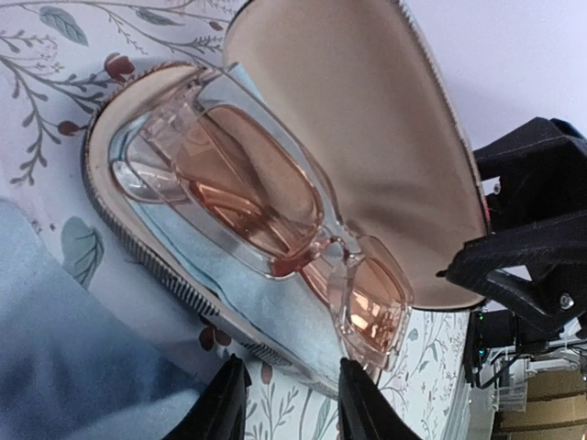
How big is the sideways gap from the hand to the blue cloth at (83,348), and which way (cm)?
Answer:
5.3 left
